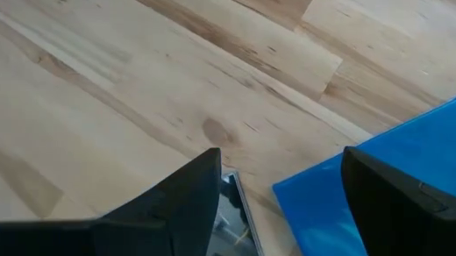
How far is it from the fingertips to the blue case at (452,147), in cm?
Answer: 17.0
